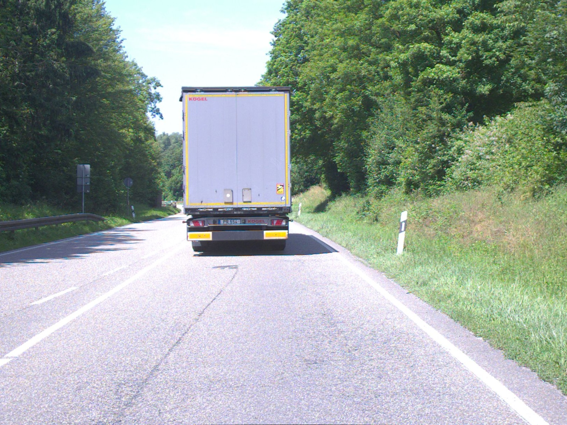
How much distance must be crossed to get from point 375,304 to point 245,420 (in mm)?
8571

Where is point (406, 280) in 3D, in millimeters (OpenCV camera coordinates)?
(2089, 1150, 20556)

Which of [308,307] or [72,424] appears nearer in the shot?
[72,424]

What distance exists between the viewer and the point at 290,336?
12.8m

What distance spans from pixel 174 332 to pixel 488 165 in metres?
28.6

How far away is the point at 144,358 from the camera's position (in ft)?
36.5

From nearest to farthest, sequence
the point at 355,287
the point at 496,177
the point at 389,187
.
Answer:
the point at 355,287, the point at 496,177, the point at 389,187

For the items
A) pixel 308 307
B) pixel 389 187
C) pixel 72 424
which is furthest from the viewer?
pixel 389 187

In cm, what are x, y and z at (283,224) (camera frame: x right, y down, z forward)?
(0, 27, 2780)

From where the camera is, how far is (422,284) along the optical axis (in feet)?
63.3

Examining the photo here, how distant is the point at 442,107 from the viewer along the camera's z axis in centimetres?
4515

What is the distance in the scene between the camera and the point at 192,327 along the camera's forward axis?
1363 cm

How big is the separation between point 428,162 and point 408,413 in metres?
46.3

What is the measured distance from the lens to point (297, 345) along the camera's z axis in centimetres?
1205

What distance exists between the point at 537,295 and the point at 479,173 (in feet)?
79.5

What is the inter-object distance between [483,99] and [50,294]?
106 ft

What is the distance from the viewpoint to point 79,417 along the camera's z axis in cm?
832

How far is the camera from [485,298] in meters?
16.0

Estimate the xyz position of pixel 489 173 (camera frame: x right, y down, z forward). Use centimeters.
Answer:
(677, -128, 3989)

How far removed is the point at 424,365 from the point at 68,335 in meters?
4.14

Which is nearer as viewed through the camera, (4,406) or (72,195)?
(4,406)

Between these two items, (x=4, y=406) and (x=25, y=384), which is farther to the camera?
(x=25, y=384)

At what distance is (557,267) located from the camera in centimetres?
2139
